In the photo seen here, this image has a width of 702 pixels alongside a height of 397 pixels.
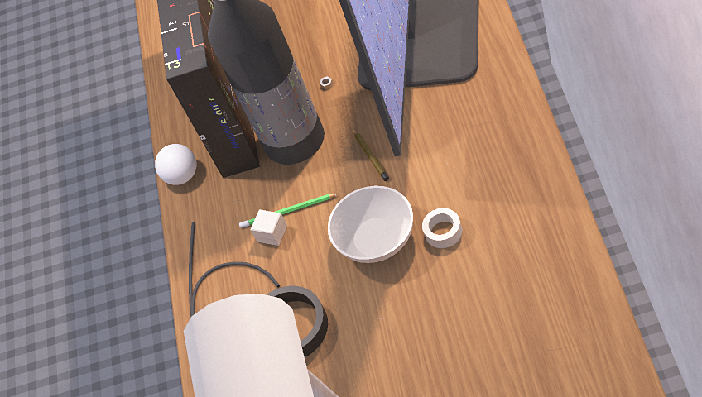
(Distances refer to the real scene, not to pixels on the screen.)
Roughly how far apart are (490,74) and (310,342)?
1.518ft

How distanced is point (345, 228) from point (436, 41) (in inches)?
12.81

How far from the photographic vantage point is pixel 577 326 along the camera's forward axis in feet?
4.50

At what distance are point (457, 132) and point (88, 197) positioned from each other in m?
1.39

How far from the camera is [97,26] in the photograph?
3060 mm

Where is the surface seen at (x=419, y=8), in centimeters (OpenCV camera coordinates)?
(9.9, -27.5, 170.5)

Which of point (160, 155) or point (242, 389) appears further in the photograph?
point (160, 155)

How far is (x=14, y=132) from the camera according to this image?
291.2 cm

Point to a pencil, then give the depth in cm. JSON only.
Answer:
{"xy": [293, 208], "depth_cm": 156.1}

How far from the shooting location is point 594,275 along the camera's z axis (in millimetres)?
1405

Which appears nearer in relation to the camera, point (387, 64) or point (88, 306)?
point (387, 64)

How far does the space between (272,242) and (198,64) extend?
0.25 meters

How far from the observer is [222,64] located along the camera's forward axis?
147.0 centimetres

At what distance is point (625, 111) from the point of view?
186.9cm

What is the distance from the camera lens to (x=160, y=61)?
1787mm

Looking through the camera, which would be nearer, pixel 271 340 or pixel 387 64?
pixel 271 340

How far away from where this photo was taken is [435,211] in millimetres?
1488

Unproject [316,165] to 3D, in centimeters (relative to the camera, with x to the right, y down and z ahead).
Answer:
(-4.7, -4.4, 160.1)
